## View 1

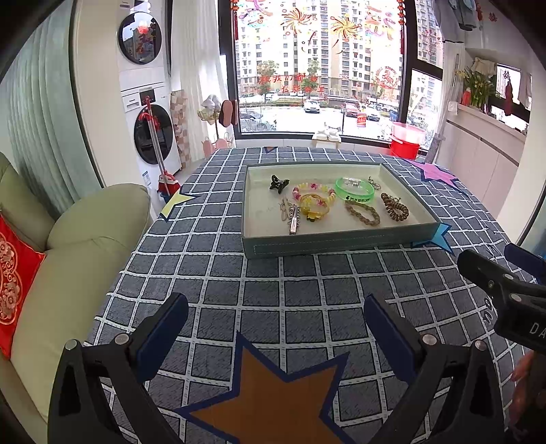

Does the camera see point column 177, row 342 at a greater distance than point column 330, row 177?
no
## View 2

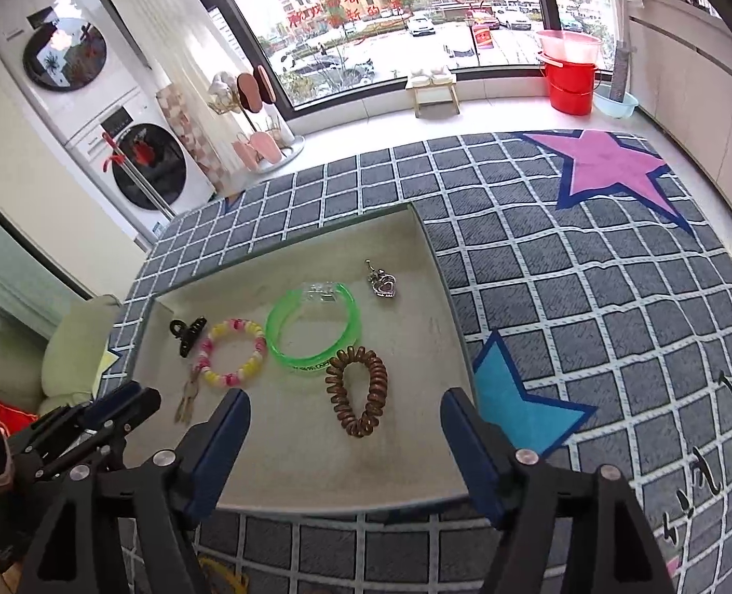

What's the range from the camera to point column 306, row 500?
about 16.7 cm
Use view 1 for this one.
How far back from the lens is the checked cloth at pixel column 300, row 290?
about 21.7 cm
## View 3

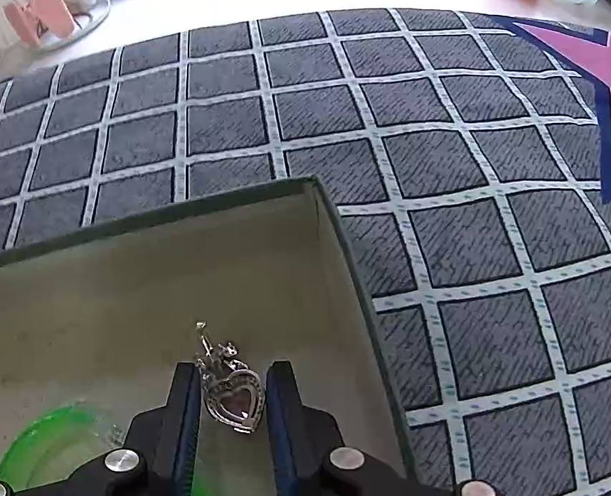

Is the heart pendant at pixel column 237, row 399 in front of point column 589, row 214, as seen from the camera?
yes
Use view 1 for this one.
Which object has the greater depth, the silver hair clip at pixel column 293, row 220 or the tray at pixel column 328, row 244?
the silver hair clip
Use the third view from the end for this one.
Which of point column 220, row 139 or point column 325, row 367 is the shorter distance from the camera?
point column 325, row 367
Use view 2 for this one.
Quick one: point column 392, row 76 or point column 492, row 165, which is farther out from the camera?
point column 392, row 76
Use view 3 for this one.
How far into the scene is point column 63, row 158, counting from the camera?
about 19.4 cm
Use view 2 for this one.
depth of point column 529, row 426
about 15.9 cm
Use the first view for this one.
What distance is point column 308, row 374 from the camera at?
about 14.9 cm
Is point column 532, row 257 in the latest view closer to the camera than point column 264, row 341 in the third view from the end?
yes
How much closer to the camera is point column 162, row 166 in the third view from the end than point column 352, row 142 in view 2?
40.5 cm
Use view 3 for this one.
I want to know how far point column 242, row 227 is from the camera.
about 13.2 cm
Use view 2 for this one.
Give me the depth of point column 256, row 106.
about 138.2 cm
